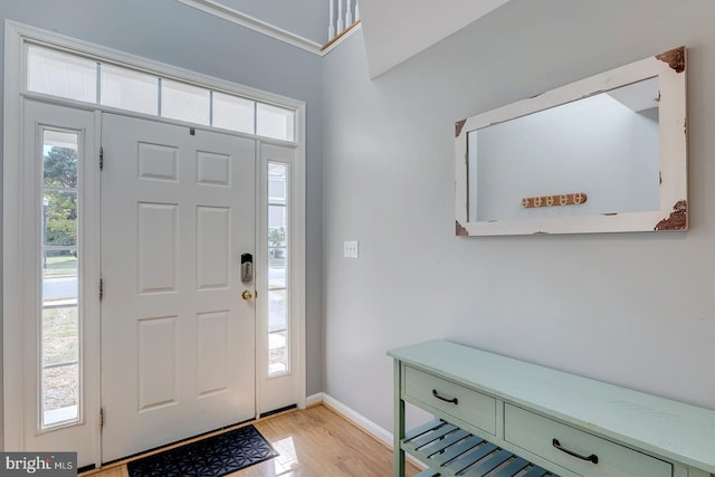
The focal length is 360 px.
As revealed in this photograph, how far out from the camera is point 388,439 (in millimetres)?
2195

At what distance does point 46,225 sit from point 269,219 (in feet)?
3.98

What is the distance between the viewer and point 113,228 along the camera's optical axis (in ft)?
6.62

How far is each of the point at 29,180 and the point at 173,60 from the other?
1018 mm

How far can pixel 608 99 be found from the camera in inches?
50.4

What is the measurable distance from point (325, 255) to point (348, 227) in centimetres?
36

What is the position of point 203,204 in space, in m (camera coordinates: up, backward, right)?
(0.21, -2.32, -0.98)

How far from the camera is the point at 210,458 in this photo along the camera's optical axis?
208cm

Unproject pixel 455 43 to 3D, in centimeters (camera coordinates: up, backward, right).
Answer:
(98, -182, 49)

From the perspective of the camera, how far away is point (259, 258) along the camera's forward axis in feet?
8.32

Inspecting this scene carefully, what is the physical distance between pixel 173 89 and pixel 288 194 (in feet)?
3.17

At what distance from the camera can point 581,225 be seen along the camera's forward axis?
1340mm

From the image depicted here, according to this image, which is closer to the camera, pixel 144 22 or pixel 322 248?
pixel 144 22

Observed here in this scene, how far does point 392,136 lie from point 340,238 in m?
0.83

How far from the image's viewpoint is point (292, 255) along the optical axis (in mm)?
2691

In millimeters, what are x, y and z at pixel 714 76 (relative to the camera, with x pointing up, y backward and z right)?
(481, -1082, 1061)

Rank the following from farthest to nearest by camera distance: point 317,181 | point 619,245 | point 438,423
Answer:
point 317,181, point 438,423, point 619,245

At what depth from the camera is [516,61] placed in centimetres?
157

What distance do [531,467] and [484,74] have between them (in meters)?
1.70

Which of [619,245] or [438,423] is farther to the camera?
[438,423]

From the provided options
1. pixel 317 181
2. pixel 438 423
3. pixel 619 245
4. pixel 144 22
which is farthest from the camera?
pixel 317 181

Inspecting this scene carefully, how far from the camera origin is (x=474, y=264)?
174 cm

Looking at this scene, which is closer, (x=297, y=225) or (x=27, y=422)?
(x=27, y=422)
